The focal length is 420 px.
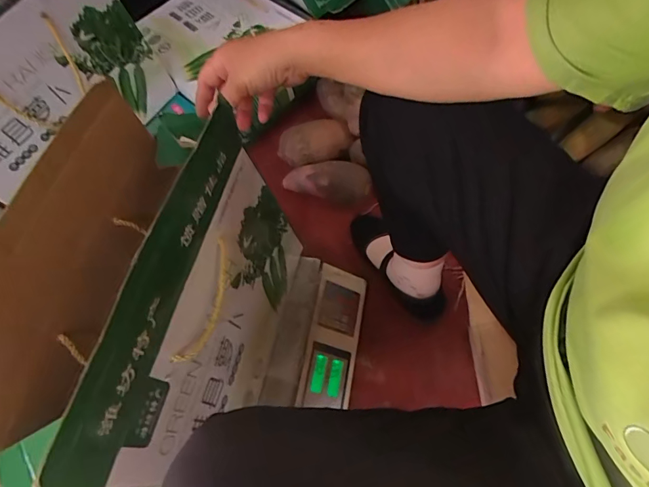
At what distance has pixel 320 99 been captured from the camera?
2.975 feet

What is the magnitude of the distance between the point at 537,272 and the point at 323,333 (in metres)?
0.372

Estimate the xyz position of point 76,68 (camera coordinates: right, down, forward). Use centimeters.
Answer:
(-38.2, -27.2, 69.9)

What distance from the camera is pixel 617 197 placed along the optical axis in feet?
0.906

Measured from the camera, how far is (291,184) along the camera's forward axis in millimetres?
855

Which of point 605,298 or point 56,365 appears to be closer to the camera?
point 605,298

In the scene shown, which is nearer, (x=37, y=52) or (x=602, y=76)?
(x=602, y=76)

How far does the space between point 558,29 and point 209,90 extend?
0.339 m

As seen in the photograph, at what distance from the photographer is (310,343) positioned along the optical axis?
2.181 ft

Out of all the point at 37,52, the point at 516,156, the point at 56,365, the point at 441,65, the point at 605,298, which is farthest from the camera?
the point at 37,52

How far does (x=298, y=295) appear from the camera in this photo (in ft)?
2.181

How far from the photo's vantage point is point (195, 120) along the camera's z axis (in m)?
0.490

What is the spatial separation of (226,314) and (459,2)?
396 mm

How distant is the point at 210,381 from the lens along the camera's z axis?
48.8 cm

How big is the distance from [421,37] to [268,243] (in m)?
0.331

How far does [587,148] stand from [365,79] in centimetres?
63.9

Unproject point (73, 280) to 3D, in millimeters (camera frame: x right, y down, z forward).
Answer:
(-252, 38, 456)

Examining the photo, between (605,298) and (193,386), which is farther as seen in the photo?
(193,386)

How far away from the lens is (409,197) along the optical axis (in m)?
0.463

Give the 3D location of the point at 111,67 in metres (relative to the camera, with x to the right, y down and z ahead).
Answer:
(-0.354, -0.295, 0.750)

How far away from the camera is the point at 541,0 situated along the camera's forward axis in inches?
11.42

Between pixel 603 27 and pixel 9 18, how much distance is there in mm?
690

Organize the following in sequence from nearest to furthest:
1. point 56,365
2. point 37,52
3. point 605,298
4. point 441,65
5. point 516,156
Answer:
point 605,298, point 441,65, point 516,156, point 56,365, point 37,52
